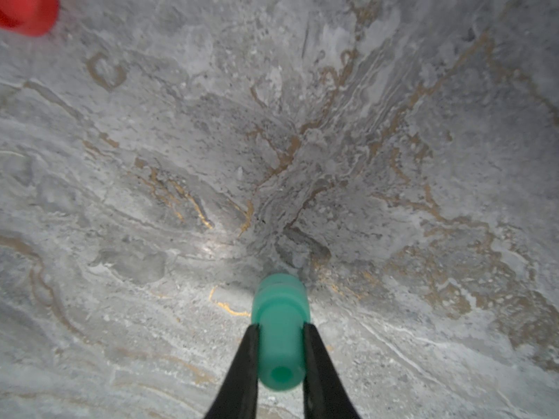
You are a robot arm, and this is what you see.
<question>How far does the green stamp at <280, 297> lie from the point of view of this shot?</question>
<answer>98 mm.</answer>
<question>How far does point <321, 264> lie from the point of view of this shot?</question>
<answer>111 mm.</answer>
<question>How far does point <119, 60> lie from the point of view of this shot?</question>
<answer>90 mm.</answer>
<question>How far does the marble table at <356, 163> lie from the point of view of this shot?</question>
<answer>98 mm.</answer>
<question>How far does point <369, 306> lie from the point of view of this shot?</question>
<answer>117 mm.</answer>
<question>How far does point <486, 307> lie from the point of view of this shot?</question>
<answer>116 mm.</answer>
